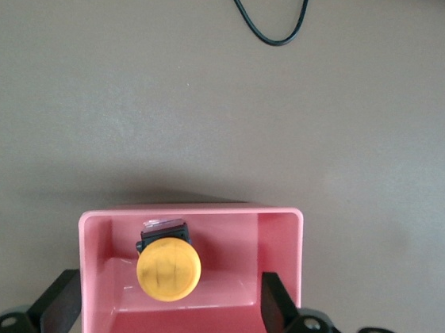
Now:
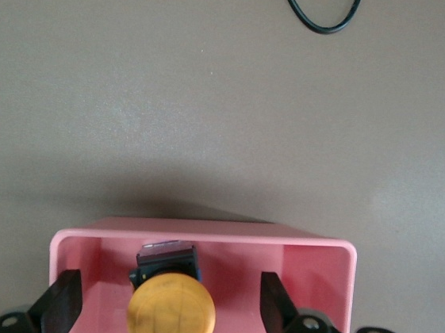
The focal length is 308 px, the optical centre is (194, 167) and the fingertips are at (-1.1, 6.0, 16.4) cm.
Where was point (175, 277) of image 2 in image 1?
[170, 239]
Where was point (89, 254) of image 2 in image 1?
[104, 234]
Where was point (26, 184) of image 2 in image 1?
[47, 184]
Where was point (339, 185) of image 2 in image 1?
[298, 167]
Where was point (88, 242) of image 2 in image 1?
[102, 224]
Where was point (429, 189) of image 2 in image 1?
[372, 165]
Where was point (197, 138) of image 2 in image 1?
[180, 137]
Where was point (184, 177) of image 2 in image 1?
[172, 170]
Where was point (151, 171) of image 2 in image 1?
[145, 167]
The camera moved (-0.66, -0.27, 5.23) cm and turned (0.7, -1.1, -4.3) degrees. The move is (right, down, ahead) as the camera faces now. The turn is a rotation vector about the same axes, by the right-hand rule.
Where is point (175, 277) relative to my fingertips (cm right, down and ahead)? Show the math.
In image 1: (170, 239)
Lens distortion: small
Without the rotation = (170, 239) rotated by (-0.7, 1.1, 4.3) degrees = (170, 241)
Disparity in y = 241 - 277 = -36 px
Pixels from centre = 241 - 167 = 74 px
Depth = (focal length × move down - pixels from centre × move ahead) / disparity = (308 × (-0.27) - 74 × 5.23) / (-36) = (-83.16 - 387.02) / (-36) = -470.18 / (-36) = 13.1 cm
Right of the camera = (x - centre x) × depth / focal length = (175 - 194) × 13.1 / 308 = -0.8 cm
Down from the camera = (y - centre y) × depth / focal length = (277 - 167) × 13.1 / 308 = 4.7 cm
Offset = (right, down, depth) - fingertips = (-0.8, 4.7, 13.1) - (-1.1, 6.0, 16.4) = (0.3, -1.3, -3.3) cm
Would closing now pinch that exact spot? maybe
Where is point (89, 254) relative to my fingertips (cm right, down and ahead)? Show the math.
In image 1: (104, 234)
Lens distortion: small
Without the rotation = (104, 234) rotated by (-0.7, 1.1, 4.3) degrees = (105, 231)
Disparity in y = 231 - 254 = -23 px
Pixels from centre = 231 - 167 = 64 px
Depth = (focal length × move down - pixels from centre × move ahead) / disparity = (308 × (-0.27) - 64 × 5.23) / (-23) = (-83.16 - 334.72) / (-23) = -417.88 / (-23) = 18.2 cm
Right of the camera = (x - centre x) × depth / focal length = (89 - 194) × 18.2 / 308 = -6.2 cm
Down from the camera = (y - centre y) × depth / focal length = (254 - 167) × 18.2 / 308 = 5.1 cm
Offset = (right, down, depth) - fingertips = (-6.2, 5.1, 18.2) - (-1.1, 6.0, 16.4) = (-5.1, -0.9, 1.8) cm
Would closing now pinch that exact spot? no
